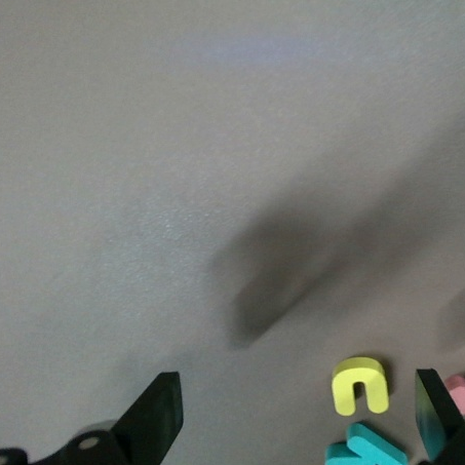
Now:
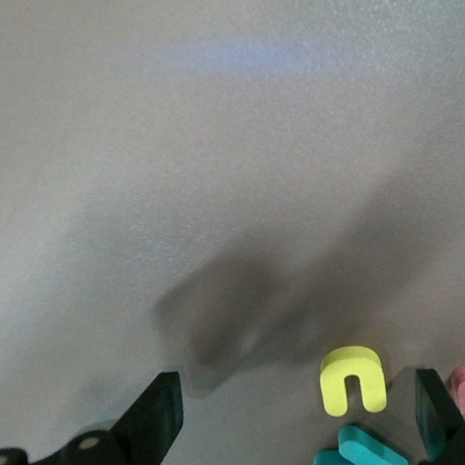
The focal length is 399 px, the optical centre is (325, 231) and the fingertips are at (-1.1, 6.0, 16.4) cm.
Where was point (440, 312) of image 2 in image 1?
[435, 330]
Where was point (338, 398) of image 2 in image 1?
[347, 401]
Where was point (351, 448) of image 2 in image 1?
[358, 442]
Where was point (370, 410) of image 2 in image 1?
[374, 411]
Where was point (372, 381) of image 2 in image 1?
[376, 387]
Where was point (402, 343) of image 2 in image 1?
[403, 355]
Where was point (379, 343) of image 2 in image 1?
[382, 355]
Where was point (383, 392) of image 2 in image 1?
[385, 397]
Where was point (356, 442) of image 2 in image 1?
[362, 438]
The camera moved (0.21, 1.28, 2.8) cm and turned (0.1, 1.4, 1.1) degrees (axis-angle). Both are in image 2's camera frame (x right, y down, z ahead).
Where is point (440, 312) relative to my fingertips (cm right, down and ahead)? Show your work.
In image 1: (435, 330)
Lens distortion: small
Corrected for the turn = (435, 330) rotated by (-0.1, -1.4, -1.1) degrees = (426, 328)
Parallax in y = 328 - 312 = 16 px
Pixels from centre = 328 - 231 = 97 px
Depth = (focal length · move down - pixels from centre · move ahead) / parallax = (399 · 1.28 - 97 · 2.8) / 16 = (510.72 - 271.6) / 16 = 239.12 / 16 = 14.9 cm
Right of the camera = (x - centre x) · depth / focal length = (440 - 325) · 14.9 / 399 = 4.3 cm
Down from the camera = (y - centre y) · depth / focal length = (312 - 231) · 14.9 / 399 = 3.0 cm
From the fingertips = (right, down, depth) - fingertips = (4.3, 3.0, 14.9) - (-1.1, 6.0, 16.4) = (5.4, -3.0, -1.5) cm
Would the fingertips close on that exact spot? no
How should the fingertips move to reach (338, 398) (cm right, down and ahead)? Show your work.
In image 1: (347, 401)
Lens distortion: small
Corrected for the turn = (347, 401) rotated by (-0.1, -1.4, -1.1) degrees = (341, 401)
Parallax in x = 341 - 338 = 3 px, too small to triangulate
Depth by eye ≈ 14.7 cm
Right of the camera = (x - centre x) · depth / focal length = (338 - 325) · 14.7 / 399 = 0.5 cm
Down from the camera = (y - centre y) · depth / focal length = (398 - 231) · 14.7 / 399 = 6.2 cm
From the fingertips = (right, down, depth) - fingertips = (0.5, 6.2, 14.7) - (-1.1, 6.0, 16.4) = (1.6, 0.2, -1.7) cm
Would the fingertips close on that exact spot? yes
